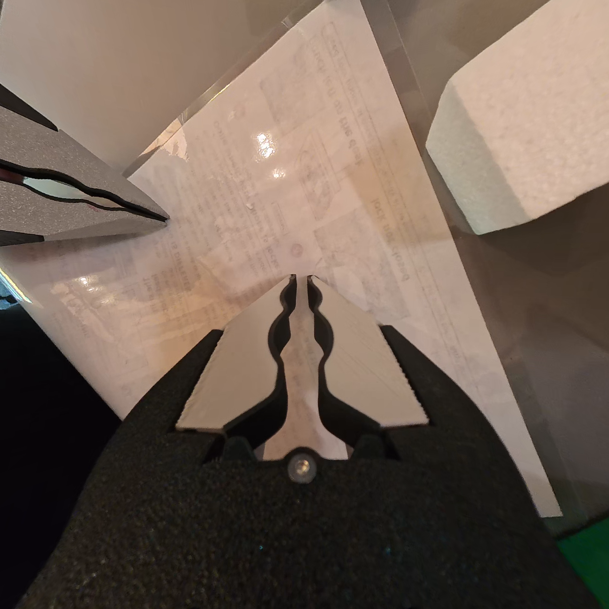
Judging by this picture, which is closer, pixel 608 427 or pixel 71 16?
pixel 608 427

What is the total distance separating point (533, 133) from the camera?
0.07 m

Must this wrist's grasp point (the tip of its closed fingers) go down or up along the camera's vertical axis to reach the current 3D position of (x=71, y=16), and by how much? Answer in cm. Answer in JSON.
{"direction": "up", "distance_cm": 18.8}

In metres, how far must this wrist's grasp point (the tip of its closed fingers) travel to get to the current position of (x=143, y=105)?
0.16

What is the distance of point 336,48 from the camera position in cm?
12.8

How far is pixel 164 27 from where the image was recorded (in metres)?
0.16

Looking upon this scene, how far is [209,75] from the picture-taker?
0.503 ft

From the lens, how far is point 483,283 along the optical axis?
124 mm

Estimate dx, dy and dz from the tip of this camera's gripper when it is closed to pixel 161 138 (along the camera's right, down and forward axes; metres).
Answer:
(-0.096, -0.098, 0.019)

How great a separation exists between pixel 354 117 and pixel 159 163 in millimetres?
133

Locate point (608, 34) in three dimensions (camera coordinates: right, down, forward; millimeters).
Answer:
(76, -68, 64)

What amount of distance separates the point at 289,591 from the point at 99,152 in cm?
26.8

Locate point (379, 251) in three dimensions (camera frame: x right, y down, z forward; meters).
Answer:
(0.040, -0.029, 0.138)

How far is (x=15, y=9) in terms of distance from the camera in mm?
196

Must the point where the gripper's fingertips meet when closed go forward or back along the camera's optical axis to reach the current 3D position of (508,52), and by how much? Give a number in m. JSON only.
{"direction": "back", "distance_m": 0.082}

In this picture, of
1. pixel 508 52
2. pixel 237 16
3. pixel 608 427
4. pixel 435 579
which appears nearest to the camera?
pixel 435 579

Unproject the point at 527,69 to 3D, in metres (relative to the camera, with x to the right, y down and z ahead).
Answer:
(0.061, -0.064, 0.070)

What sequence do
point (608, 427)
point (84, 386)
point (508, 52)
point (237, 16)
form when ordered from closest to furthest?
1. point (508, 52)
2. point (608, 427)
3. point (237, 16)
4. point (84, 386)

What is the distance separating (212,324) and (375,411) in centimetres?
13.9

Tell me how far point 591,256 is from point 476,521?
12.7 cm

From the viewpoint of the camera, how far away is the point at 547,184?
7.3 cm

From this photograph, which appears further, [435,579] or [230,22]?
[230,22]

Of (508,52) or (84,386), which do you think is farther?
(84,386)

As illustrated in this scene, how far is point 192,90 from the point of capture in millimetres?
159

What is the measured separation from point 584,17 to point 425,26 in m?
0.07

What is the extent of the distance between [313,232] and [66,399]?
0.22 meters

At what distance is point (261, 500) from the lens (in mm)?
47
